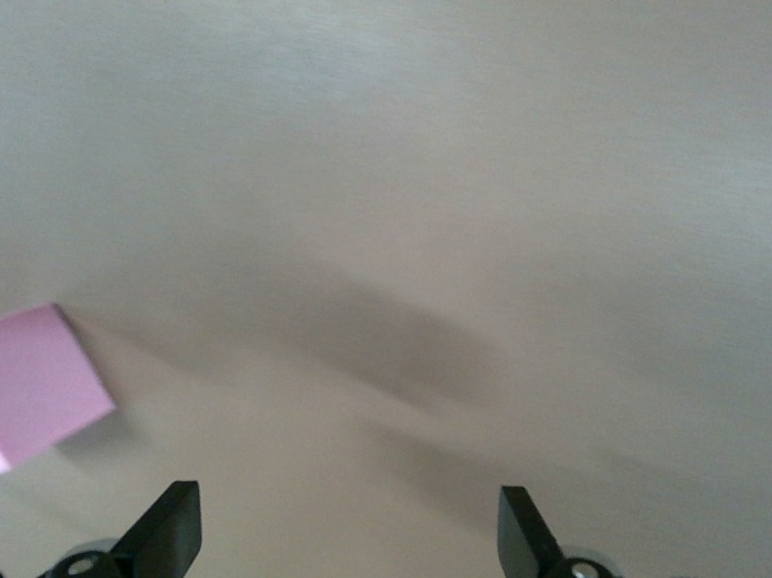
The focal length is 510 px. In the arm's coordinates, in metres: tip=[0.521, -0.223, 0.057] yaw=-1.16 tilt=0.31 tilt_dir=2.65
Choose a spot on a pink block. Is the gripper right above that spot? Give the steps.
Pink block: at (30, 386)
Spot straight below the gripper: (393, 422)
Gap right in the picture ~ -0.163 m
Gap up in the picture ~ 0.016 m
Picture right, in the arm's axes = (cos(yaw), sin(yaw)) = (cos(-1.16), sin(-1.16)) = (0.399, -0.917)
Picture up, in the arm's axes = (-sin(yaw), cos(yaw)) = (0.917, 0.399)
Move = gap right * picture right + gap up * picture up = -0.163 * (0.399, -0.917) + 0.016 * (0.917, 0.399) = (-0.050, 0.156) m
Target = tip + move = (0.521, -0.223) + (-0.050, 0.156) = (0.471, -0.067) m
Length of the move = sqrt((-0.050)**2 + 0.156**2) = 0.164 m
Lined up (within 0.02 m)? 0.164 >= 0.02, so no
